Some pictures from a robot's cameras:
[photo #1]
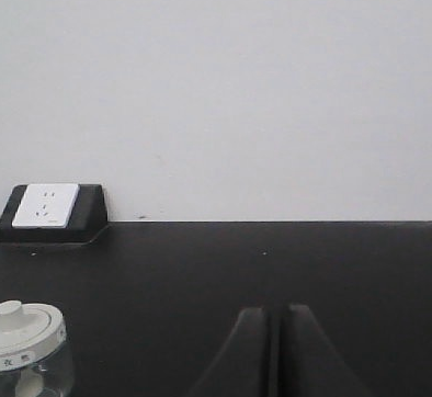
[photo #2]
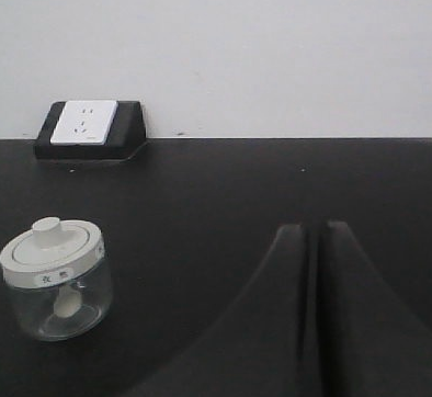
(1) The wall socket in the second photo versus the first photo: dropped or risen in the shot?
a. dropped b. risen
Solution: b
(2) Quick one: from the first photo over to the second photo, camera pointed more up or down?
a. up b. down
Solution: b
